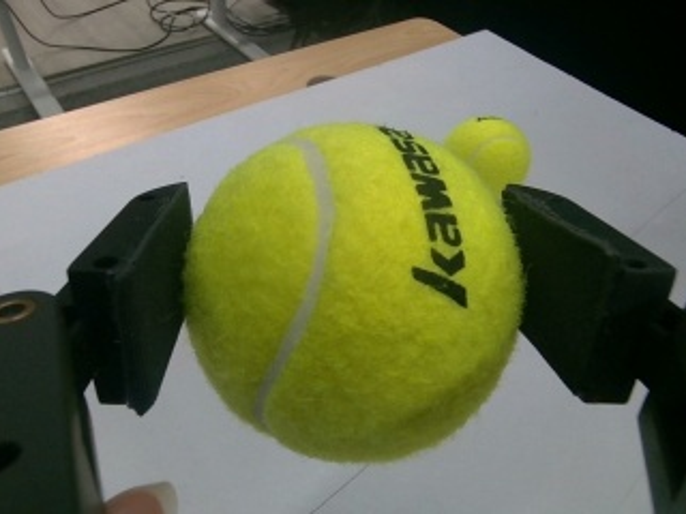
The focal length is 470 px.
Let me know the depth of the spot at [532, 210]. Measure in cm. Around 9.3 cm.
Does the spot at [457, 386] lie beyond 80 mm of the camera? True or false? False.
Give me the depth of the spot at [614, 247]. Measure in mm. Around 78 mm.
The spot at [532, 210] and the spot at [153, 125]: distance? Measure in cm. Around 41.0 cm.
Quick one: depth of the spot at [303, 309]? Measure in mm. Around 61 mm.
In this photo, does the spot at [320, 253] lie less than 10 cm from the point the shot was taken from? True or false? True.
